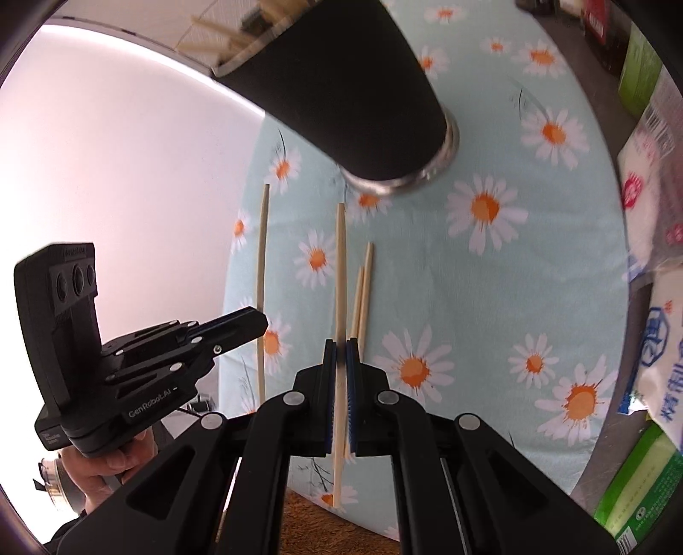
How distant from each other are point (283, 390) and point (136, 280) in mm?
1266

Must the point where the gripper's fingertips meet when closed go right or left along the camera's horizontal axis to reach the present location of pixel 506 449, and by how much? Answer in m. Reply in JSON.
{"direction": "right", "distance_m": 0.045}

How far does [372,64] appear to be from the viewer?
0.317 feet

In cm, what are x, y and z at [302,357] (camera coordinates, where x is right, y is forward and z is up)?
(-3.6, 24.6, -7.1)

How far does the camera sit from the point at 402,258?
20.0cm

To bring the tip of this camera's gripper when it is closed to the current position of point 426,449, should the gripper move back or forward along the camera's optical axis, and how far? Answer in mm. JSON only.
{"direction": "back", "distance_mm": 74}

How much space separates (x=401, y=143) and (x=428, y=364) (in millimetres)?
158

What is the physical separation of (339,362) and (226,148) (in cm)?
163.2

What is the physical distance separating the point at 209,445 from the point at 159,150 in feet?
4.92

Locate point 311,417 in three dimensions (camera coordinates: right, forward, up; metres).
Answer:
(-0.009, 0.075, -0.042)

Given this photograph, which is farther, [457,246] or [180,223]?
[180,223]

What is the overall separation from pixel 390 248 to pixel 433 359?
0.09m

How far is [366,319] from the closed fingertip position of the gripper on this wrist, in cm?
8.6

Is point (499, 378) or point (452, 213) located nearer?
point (499, 378)

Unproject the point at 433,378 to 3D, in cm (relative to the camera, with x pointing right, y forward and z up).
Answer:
(7.0, 17.6, -7.0)

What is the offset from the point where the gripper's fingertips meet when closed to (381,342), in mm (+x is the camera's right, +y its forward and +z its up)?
(33, 74, -10)

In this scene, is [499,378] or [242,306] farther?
[242,306]

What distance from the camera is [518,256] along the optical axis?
0.15m

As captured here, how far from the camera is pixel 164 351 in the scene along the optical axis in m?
0.15

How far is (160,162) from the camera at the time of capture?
102.4cm

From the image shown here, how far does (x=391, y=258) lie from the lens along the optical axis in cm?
20.5

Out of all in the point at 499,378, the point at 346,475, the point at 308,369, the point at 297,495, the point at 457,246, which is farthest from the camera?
the point at 297,495

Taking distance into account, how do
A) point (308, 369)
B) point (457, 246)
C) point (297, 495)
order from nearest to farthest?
point (308, 369) → point (457, 246) → point (297, 495)

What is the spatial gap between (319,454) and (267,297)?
0.755 ft

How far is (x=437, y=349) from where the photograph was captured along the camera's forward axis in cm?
17.7

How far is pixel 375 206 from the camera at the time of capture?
217 mm

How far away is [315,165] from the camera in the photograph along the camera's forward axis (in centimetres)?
26.3
